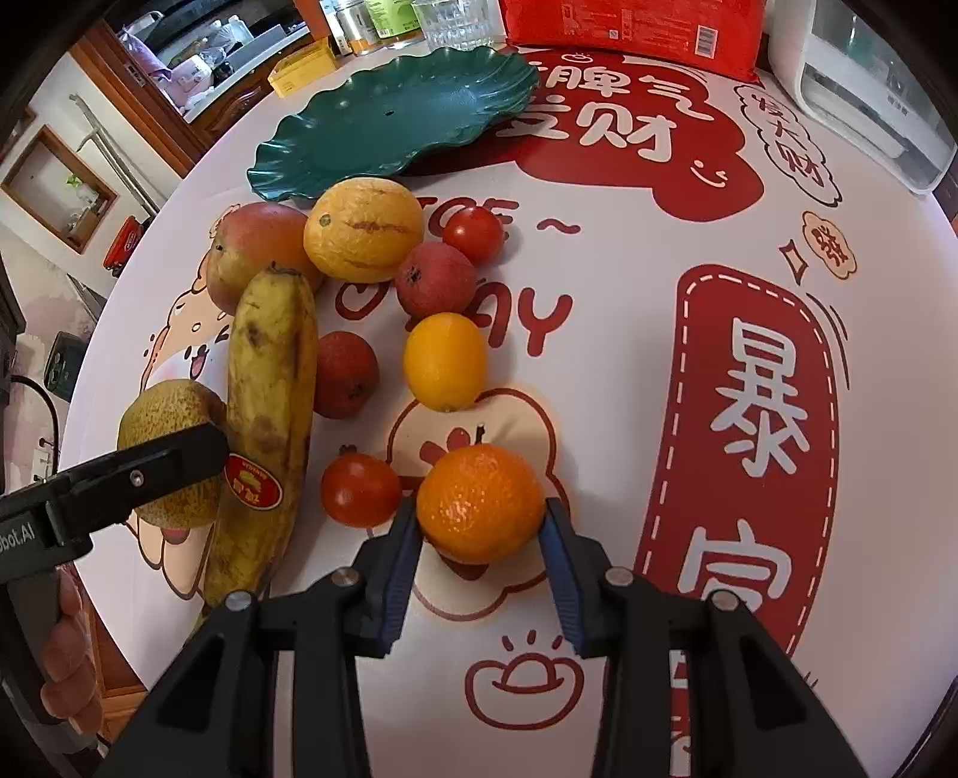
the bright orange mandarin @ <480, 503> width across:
0.04 m
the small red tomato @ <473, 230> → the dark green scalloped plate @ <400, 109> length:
0.19 m
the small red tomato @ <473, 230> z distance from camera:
0.14 m
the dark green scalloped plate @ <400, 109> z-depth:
0.22 m
